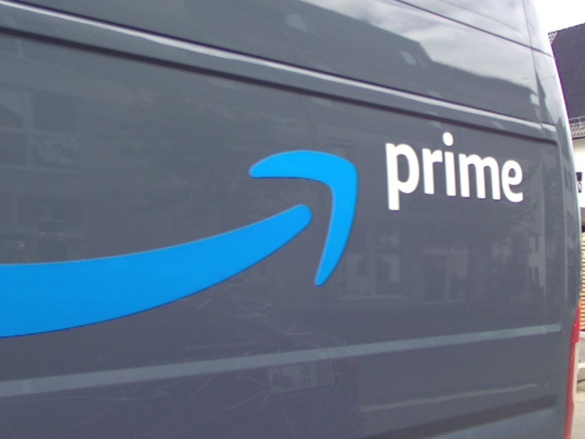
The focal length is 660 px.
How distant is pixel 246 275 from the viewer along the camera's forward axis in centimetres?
154

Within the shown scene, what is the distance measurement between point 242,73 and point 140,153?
35cm

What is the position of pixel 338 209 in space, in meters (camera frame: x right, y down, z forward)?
(0.13, -0.03, 1.83)

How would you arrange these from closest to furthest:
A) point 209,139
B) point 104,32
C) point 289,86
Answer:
point 104,32 → point 209,139 → point 289,86

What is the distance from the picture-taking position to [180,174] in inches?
57.6

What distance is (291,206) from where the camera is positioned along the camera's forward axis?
171 cm

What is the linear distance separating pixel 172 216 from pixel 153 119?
0.81 feet

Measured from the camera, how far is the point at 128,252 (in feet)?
4.65

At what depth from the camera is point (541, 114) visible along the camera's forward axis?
2414mm

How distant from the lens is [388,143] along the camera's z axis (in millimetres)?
2033

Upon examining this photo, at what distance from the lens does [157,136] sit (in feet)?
4.68

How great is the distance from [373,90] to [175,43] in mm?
547

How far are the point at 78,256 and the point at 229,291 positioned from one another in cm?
39

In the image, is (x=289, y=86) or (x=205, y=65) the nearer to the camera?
(x=205, y=65)

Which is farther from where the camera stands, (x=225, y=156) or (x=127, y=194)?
(x=225, y=156)

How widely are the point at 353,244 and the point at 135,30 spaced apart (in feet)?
2.61

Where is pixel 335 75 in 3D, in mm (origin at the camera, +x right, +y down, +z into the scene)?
(114, -366, 1774)

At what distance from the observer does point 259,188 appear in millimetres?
1685

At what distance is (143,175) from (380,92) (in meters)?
0.81

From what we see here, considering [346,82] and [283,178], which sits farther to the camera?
[283,178]

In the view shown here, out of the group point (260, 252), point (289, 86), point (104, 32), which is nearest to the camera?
point (104, 32)

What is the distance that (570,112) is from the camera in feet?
8.33

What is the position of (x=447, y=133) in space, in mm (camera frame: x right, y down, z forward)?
(507, -270, 2152)
